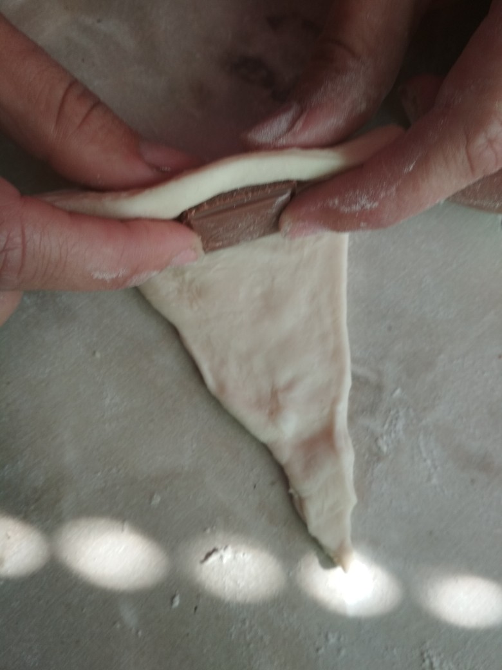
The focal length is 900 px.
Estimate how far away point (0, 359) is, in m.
0.275
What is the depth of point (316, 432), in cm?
27.0
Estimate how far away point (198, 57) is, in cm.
28.5
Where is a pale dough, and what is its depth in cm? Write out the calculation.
Location: (268, 324)
Edge pixels: (212, 167), (345, 562)
Apparent size = √((345 − 212)² + (562 − 167)²) = 417 px
Actual size ≈ 12.6 cm
Distance from the camera = focal length × actual size / apparent size = 900 × 12.6 / 417 = 27.2 cm
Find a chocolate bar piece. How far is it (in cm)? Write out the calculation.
Location: (239, 214)
Edge pixels: (194, 230), (295, 191)
Apparent size = √((295 − 194)² + (230 − 191)²) = 108 px
Actual size ≈ 3.0 cm
Distance from the camera = focal length × actual size / apparent size = 900 × 3.0 / 108 = 25.0 cm
